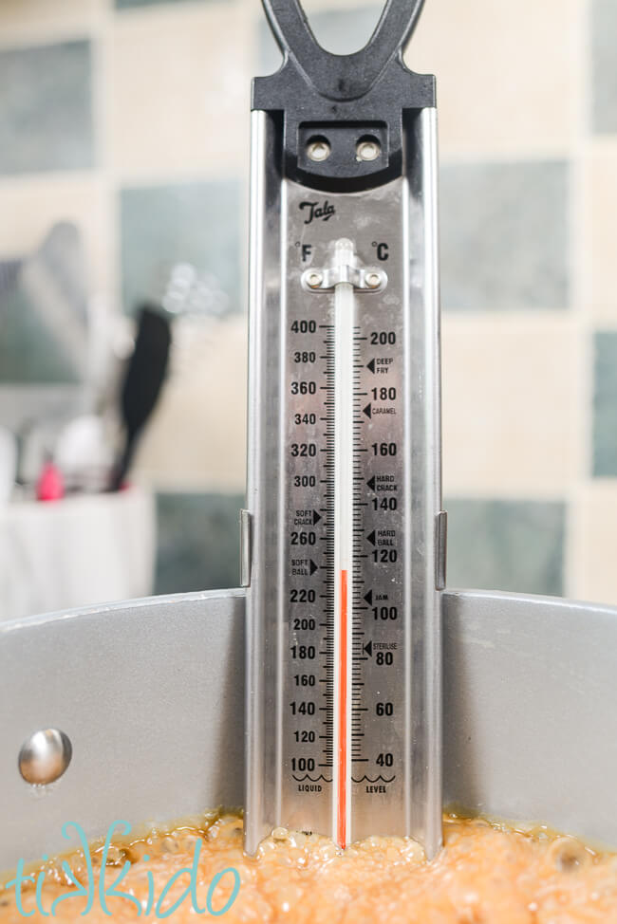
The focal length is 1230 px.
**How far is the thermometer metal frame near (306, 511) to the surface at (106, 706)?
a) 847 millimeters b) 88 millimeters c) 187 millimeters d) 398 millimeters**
b

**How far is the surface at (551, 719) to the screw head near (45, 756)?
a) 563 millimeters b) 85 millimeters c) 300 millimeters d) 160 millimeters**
d

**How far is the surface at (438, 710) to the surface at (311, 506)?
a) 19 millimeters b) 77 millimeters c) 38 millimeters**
b

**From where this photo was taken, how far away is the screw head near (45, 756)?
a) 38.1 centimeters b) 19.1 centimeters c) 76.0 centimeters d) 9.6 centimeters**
a

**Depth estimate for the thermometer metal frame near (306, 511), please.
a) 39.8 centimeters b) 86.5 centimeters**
a

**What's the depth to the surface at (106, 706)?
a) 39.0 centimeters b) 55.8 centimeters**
a

